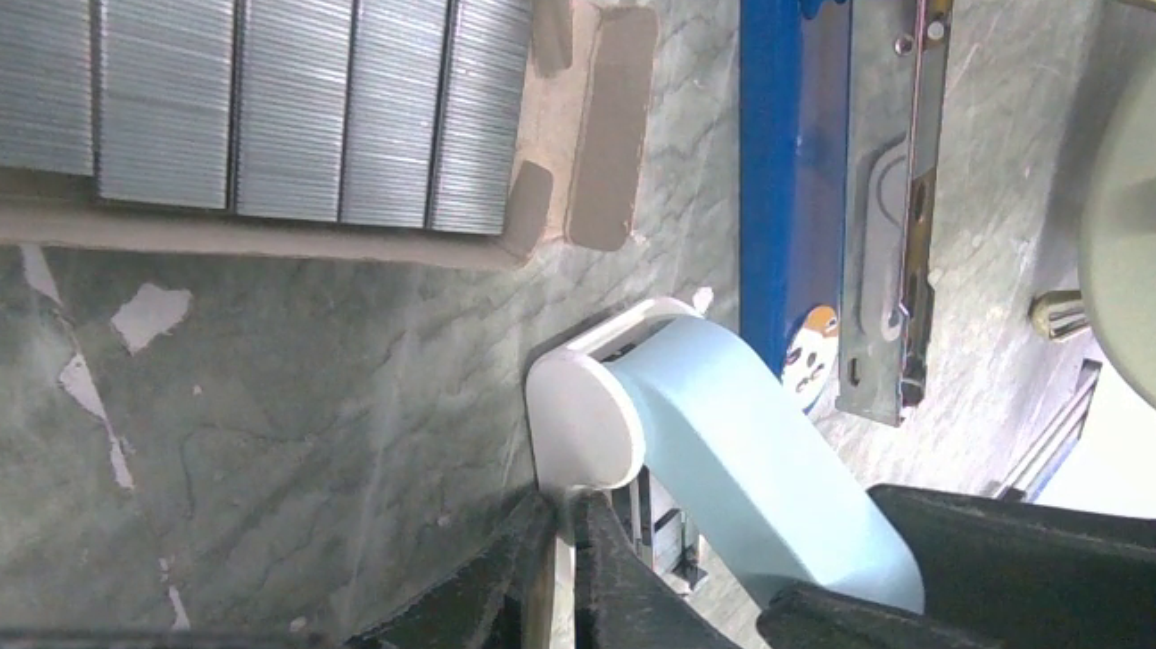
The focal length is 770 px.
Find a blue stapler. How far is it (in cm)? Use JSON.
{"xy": [842, 38], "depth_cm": 15.1}
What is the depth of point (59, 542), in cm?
9.0
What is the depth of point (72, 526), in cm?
9.0
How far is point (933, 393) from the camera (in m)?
0.32
